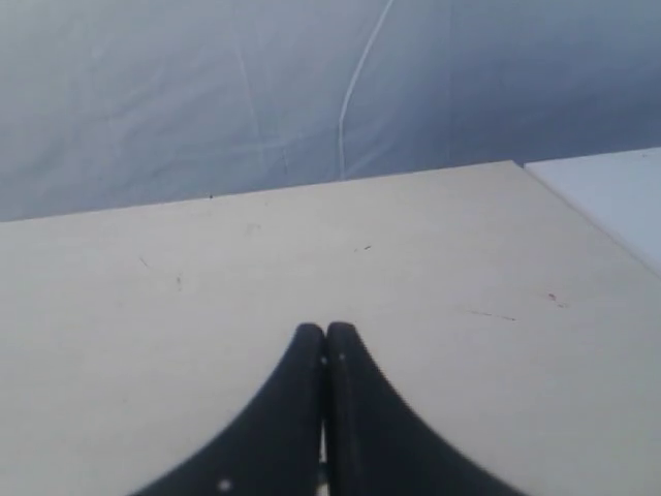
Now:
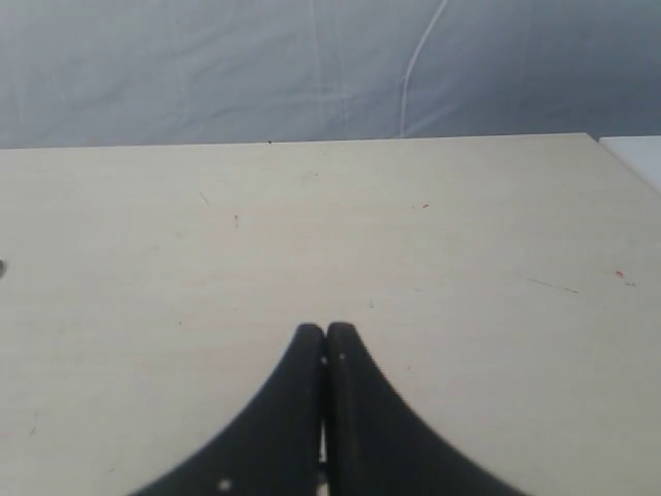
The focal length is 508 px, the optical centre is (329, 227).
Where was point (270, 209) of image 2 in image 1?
[213, 266]
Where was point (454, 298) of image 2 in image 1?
[401, 338]
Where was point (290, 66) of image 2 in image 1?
[226, 120]
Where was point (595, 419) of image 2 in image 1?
[543, 446]
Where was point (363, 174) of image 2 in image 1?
[305, 220]
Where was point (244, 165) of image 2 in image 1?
[185, 223]
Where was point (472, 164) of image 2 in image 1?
[409, 201]
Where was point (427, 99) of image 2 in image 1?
[362, 140]
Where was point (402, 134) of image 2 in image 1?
[342, 175]
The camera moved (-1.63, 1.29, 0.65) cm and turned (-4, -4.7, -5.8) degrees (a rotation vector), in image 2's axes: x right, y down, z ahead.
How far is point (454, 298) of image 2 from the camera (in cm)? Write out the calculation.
In image 1: (401, 338)
Lens distortion: small
With the camera's turn undone = (401, 338) rotated by (4, 4.7, 5.8) degrees = (433, 311)
Disparity in x = 433 - 454 = -21 px
Pixels from centre = 433 - 329 = 104 px
Depth = (focal length * move right - pixels from centre * move ahead) / disparity = (508 * (-1.63) - 104 * 0.65) / (-21) = (-828.04 - 67.6) / (-21) = -895.64 / (-21) = 42.6 cm
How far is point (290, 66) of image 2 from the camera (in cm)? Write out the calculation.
In image 1: (226, 120)
Lens distortion: small
With the camera's turn undone = (226, 120) rotated by (4, 4.7, 5.8) degrees = (280, 76)
Disparity in x = 280 - 290 = -10 px
Pixels from centre = 280 - 329 = -49 px
Depth = (focal length * move right - pixels from centre * move ahead) / disparity = (508 * (-1.63) - (-49) * 0.65) / (-10) = (-828.04 - (-31.85)) / (-10) = -796.19 / (-10) = 79.6 cm
